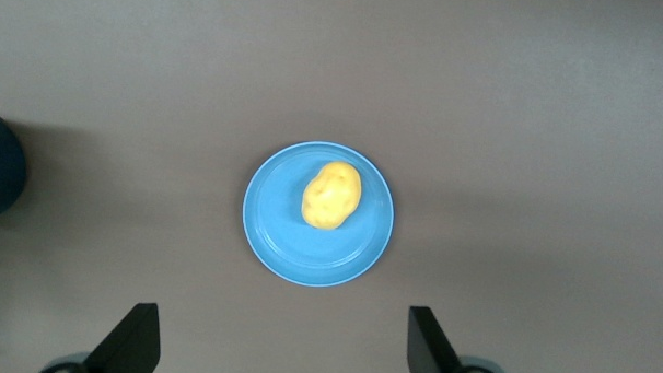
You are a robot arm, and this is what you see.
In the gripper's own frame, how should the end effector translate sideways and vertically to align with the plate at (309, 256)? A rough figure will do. right by 6 mm, down by 120 mm
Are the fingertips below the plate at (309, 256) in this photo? yep
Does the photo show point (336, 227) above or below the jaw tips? above
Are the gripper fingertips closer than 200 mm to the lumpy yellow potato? nope
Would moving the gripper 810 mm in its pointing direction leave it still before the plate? nope
